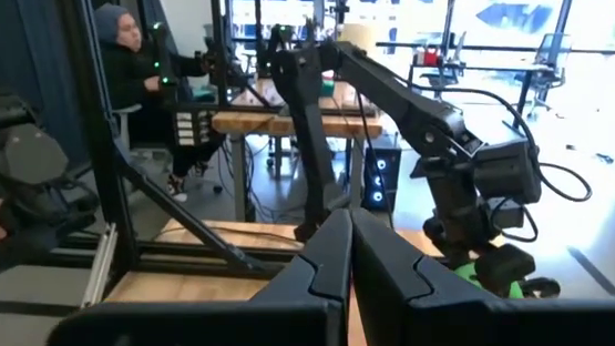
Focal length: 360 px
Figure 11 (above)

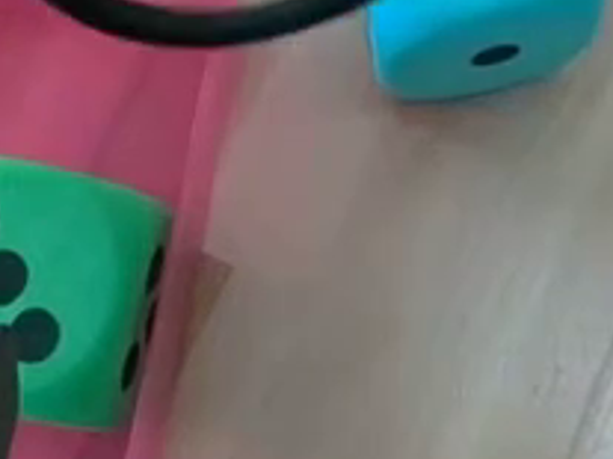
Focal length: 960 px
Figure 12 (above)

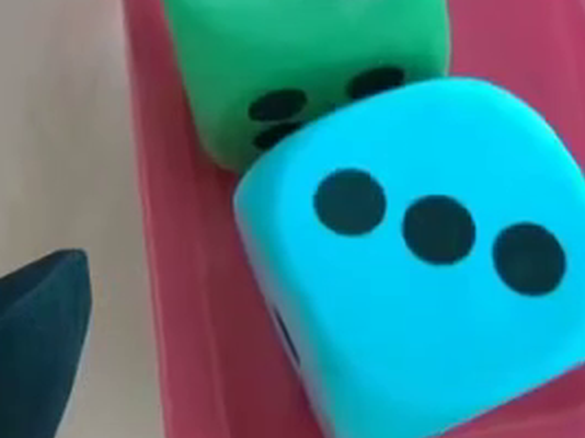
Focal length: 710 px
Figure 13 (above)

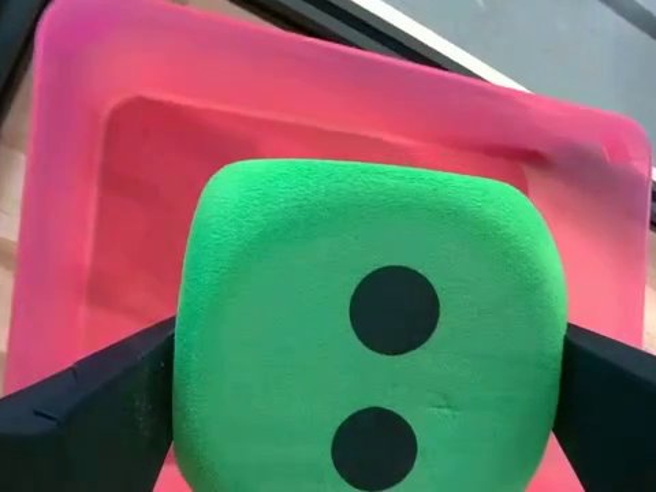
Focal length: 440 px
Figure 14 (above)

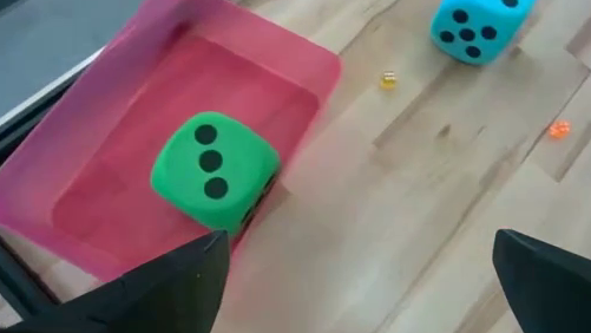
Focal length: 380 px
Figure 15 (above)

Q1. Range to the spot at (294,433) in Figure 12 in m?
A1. about 0.36 m

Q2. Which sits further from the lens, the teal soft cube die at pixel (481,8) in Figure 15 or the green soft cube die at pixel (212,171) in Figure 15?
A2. the teal soft cube die

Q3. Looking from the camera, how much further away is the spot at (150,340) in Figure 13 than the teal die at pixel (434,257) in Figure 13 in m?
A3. about 0.08 m

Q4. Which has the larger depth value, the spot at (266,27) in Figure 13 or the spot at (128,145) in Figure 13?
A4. the spot at (128,145) in Figure 13

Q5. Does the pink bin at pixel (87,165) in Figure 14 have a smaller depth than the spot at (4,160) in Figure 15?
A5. yes

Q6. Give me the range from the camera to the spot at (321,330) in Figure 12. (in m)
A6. about 0.37 m

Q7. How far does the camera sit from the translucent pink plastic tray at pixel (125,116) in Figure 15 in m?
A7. about 0.39 m

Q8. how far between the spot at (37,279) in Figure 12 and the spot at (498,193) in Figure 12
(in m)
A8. about 0.18 m

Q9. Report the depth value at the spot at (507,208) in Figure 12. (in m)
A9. about 0.37 m

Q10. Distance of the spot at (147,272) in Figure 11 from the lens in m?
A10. about 0.69 m

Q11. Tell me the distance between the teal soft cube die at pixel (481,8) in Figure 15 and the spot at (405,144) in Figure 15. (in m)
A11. about 0.15 m

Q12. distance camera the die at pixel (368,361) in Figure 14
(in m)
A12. about 0.08 m

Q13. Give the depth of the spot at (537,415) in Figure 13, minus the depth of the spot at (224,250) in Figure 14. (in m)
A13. 0.14 m

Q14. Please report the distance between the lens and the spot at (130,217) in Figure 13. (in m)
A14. about 0.26 m

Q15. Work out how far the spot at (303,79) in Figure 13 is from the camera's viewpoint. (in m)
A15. about 0.19 m

